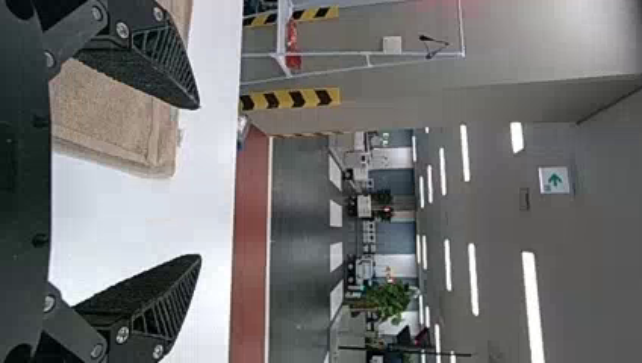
Question: Which has the lower depth value, pixel (174, 109) or pixel (438, 117)? Tell me briefly.
Answer: Pixel (174, 109) is closest.

Question: depth of pixel (412, 109)
A rough figure will do. Tell me briefly.
Answer: It's 2.5 m away.

Question: What's the z-distance of pixel (485, 276) from the camera? A rough figure will do. Tell me briefly.
Answer: About 5.3 m.

Question: Which has more distance from the camera: pixel (583, 262) or pixel (458, 67)? Tell me briefly.
Answer: That's pixel (583, 262).

Question: what is distance of pixel (306, 38) to the camera
A rough figure will do. Tell me briefly.
Answer: That's 2.4 m.

Question: Roughly how far is pixel (485, 276) from pixel (583, 262) in the actual scene? A rough figure will do. Tell me briefly.
Answer: Looks like 2.8 m.

Question: How far apart are pixel (438, 117) and pixel (174, 109) in real space, point to point? A rough figure will do. Tell me briefly.
Answer: The distance is about 2.5 m.

